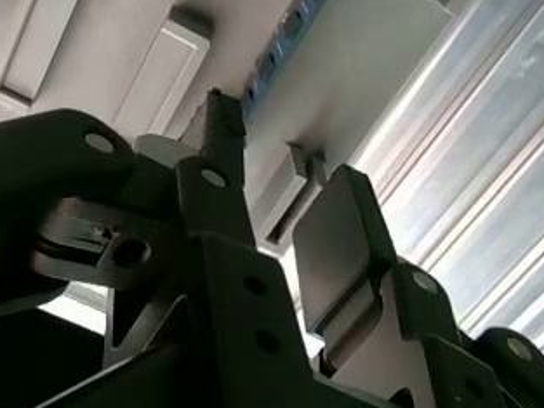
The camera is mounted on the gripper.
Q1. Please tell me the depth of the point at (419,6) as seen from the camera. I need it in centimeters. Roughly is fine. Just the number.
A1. 25

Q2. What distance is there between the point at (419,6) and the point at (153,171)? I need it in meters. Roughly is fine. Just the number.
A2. 0.16

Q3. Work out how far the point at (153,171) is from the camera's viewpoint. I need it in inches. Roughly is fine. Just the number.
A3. 5

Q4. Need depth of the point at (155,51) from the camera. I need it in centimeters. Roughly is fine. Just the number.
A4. 24

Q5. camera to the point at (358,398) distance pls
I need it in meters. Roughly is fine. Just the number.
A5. 0.09

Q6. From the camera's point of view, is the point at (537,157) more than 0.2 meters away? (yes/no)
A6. Yes

